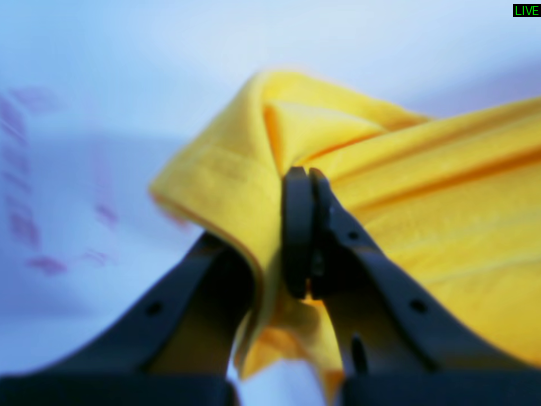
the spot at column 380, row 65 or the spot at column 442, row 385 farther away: spot at column 380, row 65
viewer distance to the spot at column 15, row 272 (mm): 304
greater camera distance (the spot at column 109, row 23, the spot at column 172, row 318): spot at column 109, row 23
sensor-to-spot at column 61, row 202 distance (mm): 308
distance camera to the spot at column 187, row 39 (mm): 316
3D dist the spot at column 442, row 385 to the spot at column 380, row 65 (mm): 311
